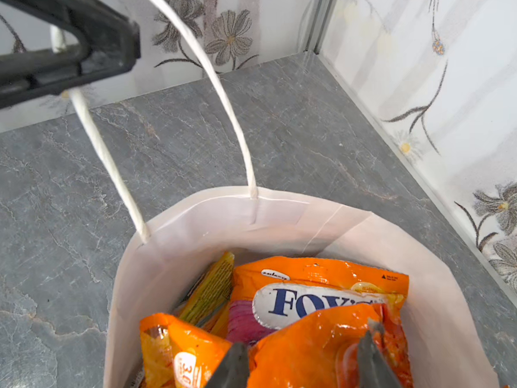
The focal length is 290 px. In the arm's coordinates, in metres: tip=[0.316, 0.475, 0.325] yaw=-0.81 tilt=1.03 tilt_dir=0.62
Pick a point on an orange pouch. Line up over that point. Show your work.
Orange pouch: pixel (282, 287)
Going straight down, the gripper lands at: (273, 366)
Error right in the picture ≈ 0.017 m
Error up in the picture ≈ 0.053 m
Picture right, in the arm's axes = (cos(yaw), sin(yaw)) = (cos(-0.81), sin(-0.81)) = (0.689, -0.724)
Picture up, in the arm's axes = (-sin(yaw), cos(yaw)) = (0.724, 0.689)
Move = error right × picture right + error up × picture up = 0.017 × (0.689, -0.724) + 0.053 × (0.724, 0.689) = (0.050, 0.024) m
Goal = tip + move = (0.316, 0.475) + (0.050, 0.024) = (0.366, 0.499) m
Length of the move = √(0.050² + 0.024²) = 0.055 m
Lined up to begin with (within 0.02 m)? 0.055 ≥ 0.02, so no
